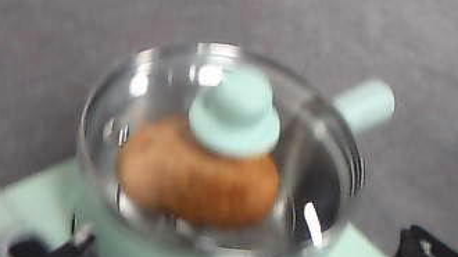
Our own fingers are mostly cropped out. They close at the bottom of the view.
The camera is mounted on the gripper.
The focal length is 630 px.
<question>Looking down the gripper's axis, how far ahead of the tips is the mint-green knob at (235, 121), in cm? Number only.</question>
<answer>19.0</answer>
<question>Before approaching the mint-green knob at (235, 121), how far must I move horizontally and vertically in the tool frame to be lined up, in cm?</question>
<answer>left: 0.9 / down: 5.2</answer>
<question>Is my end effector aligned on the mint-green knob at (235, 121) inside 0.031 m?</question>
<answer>Nope</answer>
